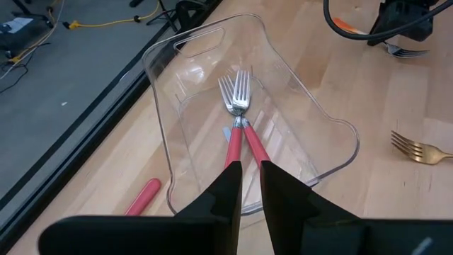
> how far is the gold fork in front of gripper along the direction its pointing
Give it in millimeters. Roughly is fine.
148 mm.
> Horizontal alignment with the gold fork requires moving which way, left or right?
Right.
